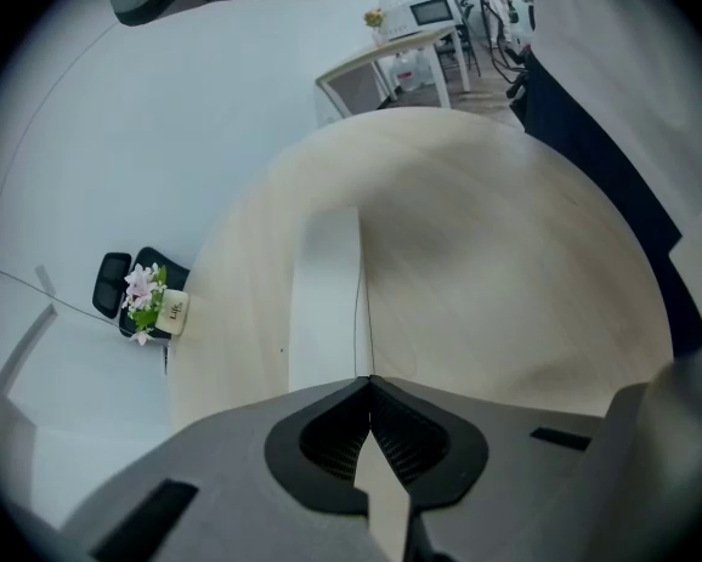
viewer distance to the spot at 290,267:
20.4 cm
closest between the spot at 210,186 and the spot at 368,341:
the spot at 368,341
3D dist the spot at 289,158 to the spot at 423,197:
35.4 cm
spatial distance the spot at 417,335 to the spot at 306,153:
37.5 cm
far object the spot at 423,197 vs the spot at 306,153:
the spot at 306,153
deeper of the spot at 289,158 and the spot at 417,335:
the spot at 289,158
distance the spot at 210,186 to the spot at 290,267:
123.7 cm
